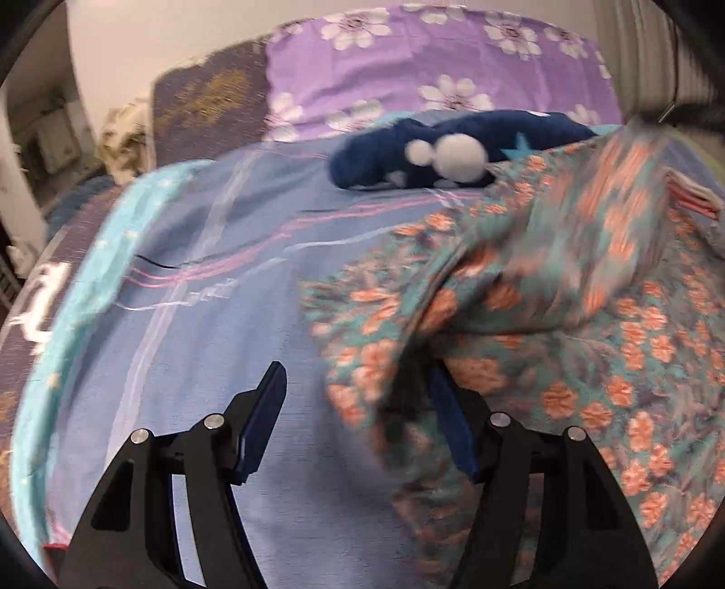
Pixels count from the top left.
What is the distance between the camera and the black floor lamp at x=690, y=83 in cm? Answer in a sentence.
I can't see the black floor lamp here.
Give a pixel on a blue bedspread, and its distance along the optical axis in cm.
x=204, y=317, 22.4 centimetres
